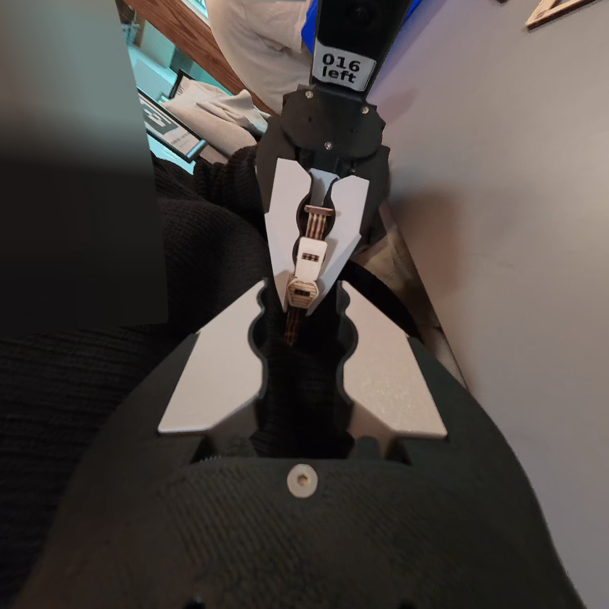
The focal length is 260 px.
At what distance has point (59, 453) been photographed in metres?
0.114

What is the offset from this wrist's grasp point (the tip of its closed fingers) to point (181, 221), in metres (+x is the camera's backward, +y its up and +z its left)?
(-0.058, 0.054, 0.101)

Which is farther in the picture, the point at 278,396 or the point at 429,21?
the point at 429,21

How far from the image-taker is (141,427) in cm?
6.3

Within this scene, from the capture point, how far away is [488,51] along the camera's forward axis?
0.182 meters

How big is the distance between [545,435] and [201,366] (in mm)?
113

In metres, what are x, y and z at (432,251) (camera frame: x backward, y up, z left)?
(-0.150, 0.031, -0.075)

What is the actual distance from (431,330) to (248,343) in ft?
0.319

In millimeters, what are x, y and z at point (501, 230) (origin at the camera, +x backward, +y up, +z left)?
(-122, 36, -94)

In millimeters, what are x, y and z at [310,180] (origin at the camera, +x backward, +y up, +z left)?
(-170, 82, -4)

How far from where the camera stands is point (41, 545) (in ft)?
0.356

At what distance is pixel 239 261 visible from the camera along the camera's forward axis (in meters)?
0.225

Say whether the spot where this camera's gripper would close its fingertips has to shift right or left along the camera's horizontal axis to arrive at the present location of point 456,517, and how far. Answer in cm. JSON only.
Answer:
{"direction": "right", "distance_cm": 2.7}

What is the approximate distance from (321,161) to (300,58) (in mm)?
975

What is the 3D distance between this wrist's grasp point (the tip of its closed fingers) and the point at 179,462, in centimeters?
11.2

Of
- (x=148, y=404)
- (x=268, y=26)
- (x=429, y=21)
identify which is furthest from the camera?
(x=268, y=26)

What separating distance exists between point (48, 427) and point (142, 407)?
0.296ft

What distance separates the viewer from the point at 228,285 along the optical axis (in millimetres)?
208

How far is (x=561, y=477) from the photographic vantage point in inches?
3.02

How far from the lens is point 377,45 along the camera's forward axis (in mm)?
140

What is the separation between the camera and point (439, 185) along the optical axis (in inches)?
6.57

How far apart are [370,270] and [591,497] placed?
17.0cm

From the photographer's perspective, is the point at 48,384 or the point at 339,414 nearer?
the point at 339,414

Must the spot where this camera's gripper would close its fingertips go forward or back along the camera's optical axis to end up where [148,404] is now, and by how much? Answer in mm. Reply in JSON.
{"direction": "back", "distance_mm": 84}

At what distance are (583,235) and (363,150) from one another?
12.9cm

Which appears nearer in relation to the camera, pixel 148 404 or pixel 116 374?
pixel 148 404

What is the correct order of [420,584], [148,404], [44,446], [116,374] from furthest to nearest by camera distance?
[116,374] → [44,446] → [148,404] → [420,584]
